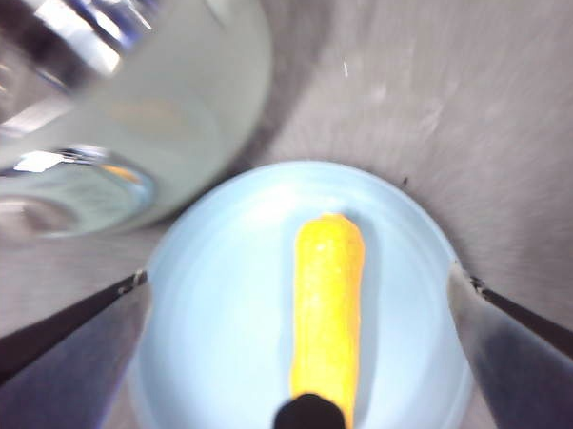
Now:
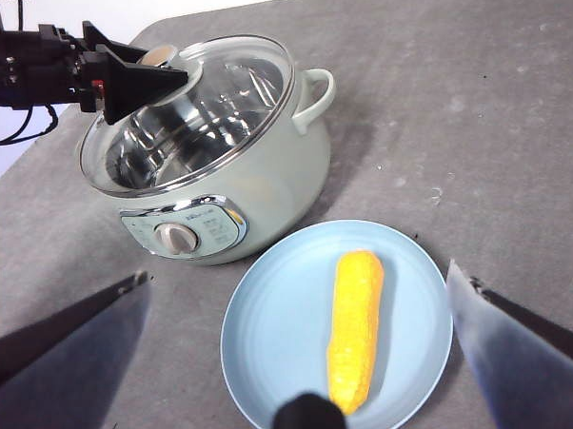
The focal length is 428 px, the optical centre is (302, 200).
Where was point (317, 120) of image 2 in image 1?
out of view
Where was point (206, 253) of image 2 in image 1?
[90, 229]
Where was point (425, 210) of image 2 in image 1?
[417, 139]
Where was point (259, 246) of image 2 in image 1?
[175, 206]
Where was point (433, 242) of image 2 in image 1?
[430, 189]
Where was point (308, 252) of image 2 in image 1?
[251, 210]
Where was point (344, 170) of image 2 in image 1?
[292, 73]
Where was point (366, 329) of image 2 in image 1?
[347, 347]
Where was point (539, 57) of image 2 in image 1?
out of view
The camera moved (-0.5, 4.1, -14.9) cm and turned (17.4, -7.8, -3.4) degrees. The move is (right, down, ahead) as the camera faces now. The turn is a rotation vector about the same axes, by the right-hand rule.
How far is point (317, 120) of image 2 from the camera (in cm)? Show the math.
Same point in image 1: out of view, so can't triangulate
Estimated depth: about 44.2 cm
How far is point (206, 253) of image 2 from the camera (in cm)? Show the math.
Same point in image 1: (90, 229)
Lens distortion: small
Corrected for the turn = (90, 229) rotated by (-17.4, 7.8, 3.4) degrees = (143, 349)
Shift in y = 349 - 253 = 96 px
Pixels from centre = 349 - 200 = 149 px
Depth = (focal length * move down - pixels from centre * move ahead) / shift = (428 * 4.1 - 149 * (-14.9)) / 96 = (1754.8 - (-2220.1)) / 96 = 3974.9 / 96 = 41.4 cm
